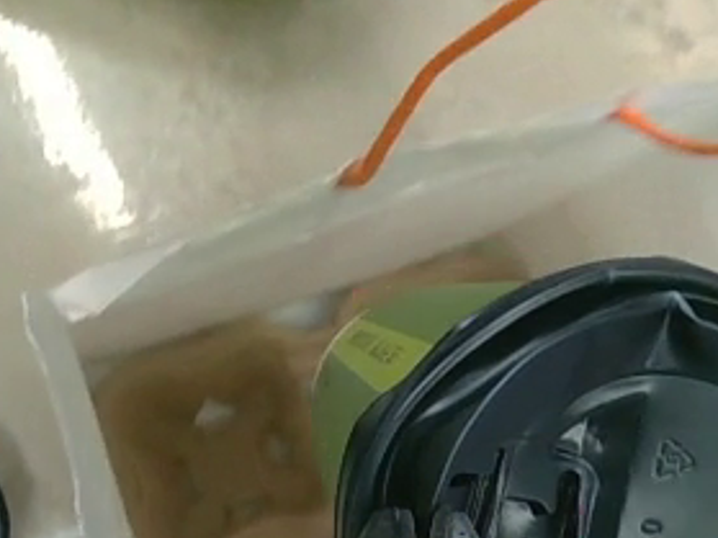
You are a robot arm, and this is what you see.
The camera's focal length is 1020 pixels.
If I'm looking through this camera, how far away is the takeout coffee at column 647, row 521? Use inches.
6.1 in
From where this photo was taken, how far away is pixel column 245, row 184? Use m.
0.499 m
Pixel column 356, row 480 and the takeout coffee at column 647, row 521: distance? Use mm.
47 mm
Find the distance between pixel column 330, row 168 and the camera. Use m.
0.510 m
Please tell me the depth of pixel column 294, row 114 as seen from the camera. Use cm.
51.0 cm
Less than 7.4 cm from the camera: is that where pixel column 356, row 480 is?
no
